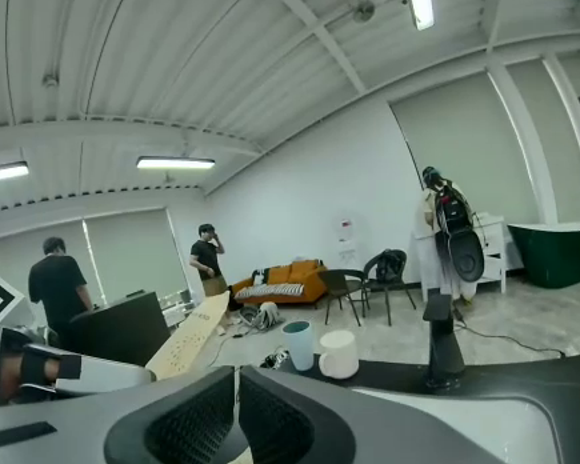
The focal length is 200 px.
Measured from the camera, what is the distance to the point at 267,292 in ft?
10.13

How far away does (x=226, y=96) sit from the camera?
6.699ft

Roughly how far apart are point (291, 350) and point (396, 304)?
2.26 metres

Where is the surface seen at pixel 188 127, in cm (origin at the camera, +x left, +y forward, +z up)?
(122.7, 229.2, 140.2)

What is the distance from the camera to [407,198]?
253.3 cm

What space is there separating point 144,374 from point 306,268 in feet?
10.10

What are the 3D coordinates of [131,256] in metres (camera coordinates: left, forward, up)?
(2.951, 3.022, -0.381)

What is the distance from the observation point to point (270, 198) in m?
3.54

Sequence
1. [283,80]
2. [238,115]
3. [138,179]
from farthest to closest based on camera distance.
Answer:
[138,179] → [238,115] → [283,80]

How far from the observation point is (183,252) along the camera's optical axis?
12.417 ft

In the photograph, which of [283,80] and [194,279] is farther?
[194,279]

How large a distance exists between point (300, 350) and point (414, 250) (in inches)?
102.40

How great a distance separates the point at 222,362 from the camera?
1799 millimetres

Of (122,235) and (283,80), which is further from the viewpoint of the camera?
(122,235)

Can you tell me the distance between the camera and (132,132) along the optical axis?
1.69m

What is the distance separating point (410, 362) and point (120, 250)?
4.41 m

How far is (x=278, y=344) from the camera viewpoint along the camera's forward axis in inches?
78.63

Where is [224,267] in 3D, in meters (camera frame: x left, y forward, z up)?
(1.459, 4.311, -0.783)

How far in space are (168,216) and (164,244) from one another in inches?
23.63

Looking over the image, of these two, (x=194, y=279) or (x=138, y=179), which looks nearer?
(x=138, y=179)

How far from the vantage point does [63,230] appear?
212.3 centimetres

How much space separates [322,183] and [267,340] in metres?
2.30

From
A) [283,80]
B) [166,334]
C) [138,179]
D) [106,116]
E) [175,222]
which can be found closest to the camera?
[166,334]
